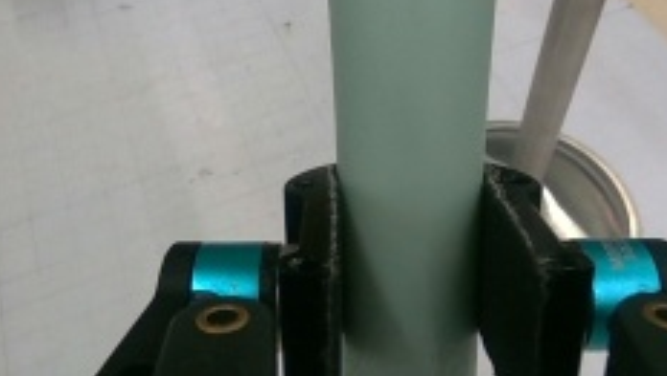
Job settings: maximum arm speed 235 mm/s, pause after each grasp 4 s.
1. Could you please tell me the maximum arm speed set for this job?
The maximum arm speed is set to 235 mm/s.
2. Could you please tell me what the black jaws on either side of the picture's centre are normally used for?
They are normally used for gripping and holding objects.
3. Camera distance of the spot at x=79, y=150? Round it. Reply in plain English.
It's roughly 42 cm from the lens.
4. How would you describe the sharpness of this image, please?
Somewhat soft and slightly blurry
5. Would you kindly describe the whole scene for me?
A black gripper with shiny turquoise-blue parts has its jaws on either side of a smooth, pale green, bar-like object. Behind it on the right are a greyish rod and a round, shiny metal-looking rim. The background is a pale, lightly marked surface with faint lines.
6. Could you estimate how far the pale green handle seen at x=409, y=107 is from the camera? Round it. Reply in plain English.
About 7 cm from the camera.
